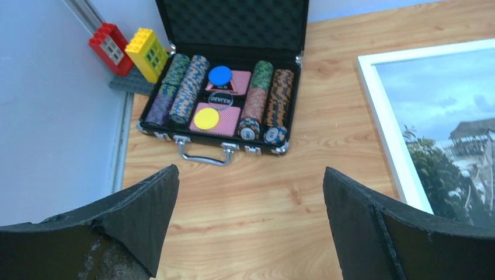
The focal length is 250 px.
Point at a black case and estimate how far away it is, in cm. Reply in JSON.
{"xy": [241, 32], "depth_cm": 51.9}
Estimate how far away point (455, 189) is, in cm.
39.7
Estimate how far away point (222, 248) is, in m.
0.412
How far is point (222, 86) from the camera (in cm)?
53.6
